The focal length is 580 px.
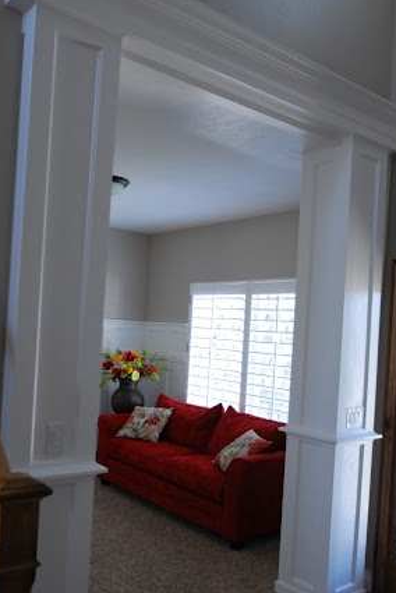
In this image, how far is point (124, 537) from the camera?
13.2 ft

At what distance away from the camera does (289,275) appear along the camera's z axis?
5.58 m

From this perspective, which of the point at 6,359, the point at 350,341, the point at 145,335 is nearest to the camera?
the point at 6,359

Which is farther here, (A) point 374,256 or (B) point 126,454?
(B) point 126,454

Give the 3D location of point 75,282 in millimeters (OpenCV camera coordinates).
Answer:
(-443, -50, 2102)

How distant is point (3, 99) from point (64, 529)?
154 centimetres

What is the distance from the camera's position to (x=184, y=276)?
686 centimetres

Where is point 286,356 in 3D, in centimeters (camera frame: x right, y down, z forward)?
(82, 56, 544)

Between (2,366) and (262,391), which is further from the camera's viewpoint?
(262,391)

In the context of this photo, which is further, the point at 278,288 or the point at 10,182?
the point at 278,288

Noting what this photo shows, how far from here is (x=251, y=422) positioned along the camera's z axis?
4.87 m

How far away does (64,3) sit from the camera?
2048 mm

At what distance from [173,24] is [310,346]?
72.7 inches

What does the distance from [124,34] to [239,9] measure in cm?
76

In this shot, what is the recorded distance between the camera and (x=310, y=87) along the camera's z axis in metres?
2.95

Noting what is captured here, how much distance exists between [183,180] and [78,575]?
3266 mm

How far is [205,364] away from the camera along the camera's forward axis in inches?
250

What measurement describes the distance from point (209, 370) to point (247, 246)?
139 cm

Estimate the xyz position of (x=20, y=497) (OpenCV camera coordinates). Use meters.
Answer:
(-0.39, 0.45, 1.27)

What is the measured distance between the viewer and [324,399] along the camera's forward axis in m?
3.24

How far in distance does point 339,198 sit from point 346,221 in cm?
14

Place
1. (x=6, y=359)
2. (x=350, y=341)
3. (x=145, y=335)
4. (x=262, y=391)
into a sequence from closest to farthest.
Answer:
(x=6, y=359)
(x=350, y=341)
(x=262, y=391)
(x=145, y=335)

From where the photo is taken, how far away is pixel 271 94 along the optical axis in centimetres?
280
